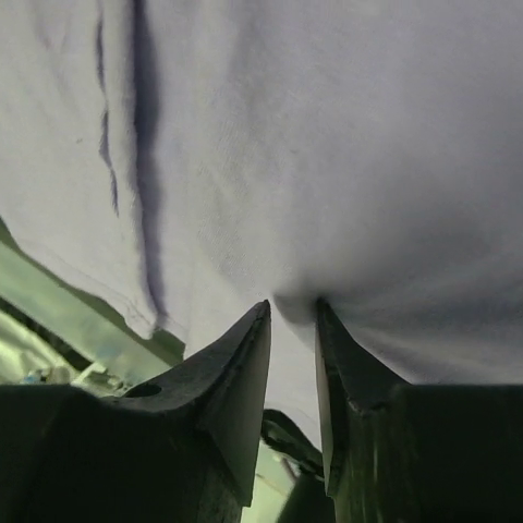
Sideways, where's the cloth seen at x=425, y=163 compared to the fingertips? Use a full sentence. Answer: Laterally, the cloth seen at x=425, y=163 lies away from the gripper tips by 3 cm to the right.
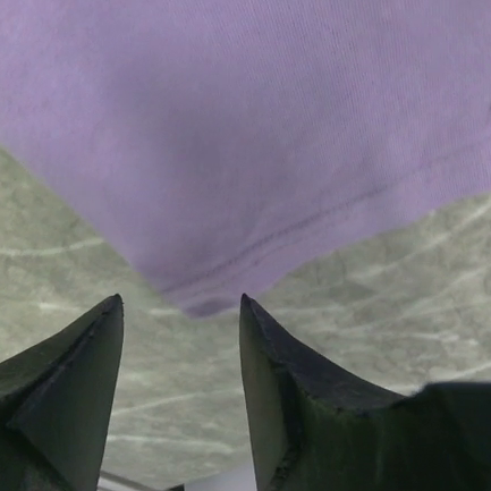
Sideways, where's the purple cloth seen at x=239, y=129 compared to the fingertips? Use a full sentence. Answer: Laterally, the purple cloth seen at x=239, y=129 lies away from the gripper tips by 2 cm to the right.
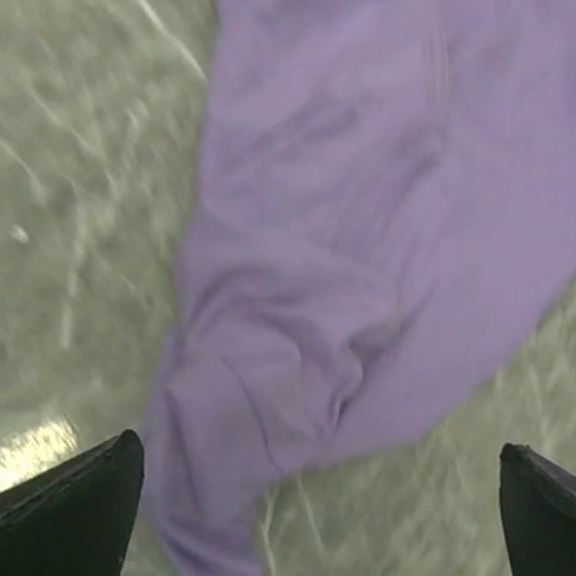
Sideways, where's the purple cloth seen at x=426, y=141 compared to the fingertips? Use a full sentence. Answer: Laterally, the purple cloth seen at x=426, y=141 lies away from the gripper tips by 6 cm to the right.
